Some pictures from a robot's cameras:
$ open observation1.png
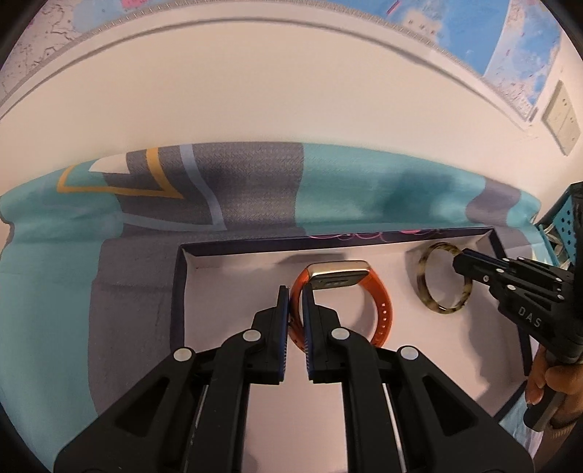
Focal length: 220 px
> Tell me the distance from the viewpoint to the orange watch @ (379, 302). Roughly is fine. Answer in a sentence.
The orange watch @ (379, 302) appears at a camera distance of 13 centimetres.
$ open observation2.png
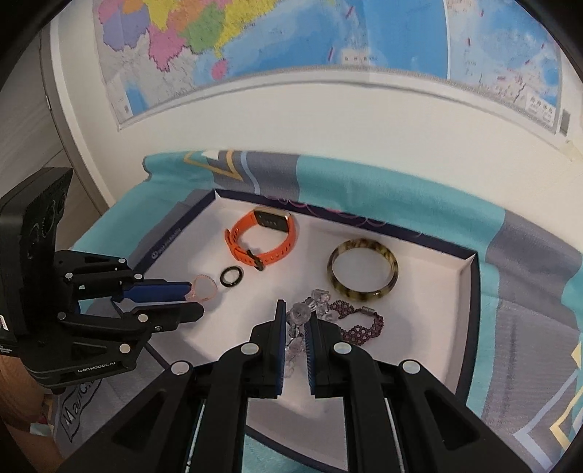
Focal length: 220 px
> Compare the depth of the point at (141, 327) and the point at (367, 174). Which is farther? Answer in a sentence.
Checking the point at (141, 327) against the point at (367, 174), the farther from the camera turns out to be the point at (367, 174).
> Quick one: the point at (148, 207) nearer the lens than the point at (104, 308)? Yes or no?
No.
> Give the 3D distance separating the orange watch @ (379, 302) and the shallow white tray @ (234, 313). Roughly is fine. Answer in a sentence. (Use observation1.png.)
The orange watch @ (379, 302) and the shallow white tray @ (234, 313) are 9 centimetres apart.
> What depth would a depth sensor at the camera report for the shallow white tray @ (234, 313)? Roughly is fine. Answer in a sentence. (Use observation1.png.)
The camera is separated from the shallow white tray @ (234, 313) by 13 centimetres.
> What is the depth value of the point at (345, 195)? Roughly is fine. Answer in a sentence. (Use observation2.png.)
The range from the camera to the point at (345, 195) is 25 centimetres.
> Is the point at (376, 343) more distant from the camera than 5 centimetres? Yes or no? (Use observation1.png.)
Yes.
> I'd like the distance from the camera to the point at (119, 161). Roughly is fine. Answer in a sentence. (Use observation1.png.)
The estimated depth of the point at (119, 161) from the camera is 13 centimetres.
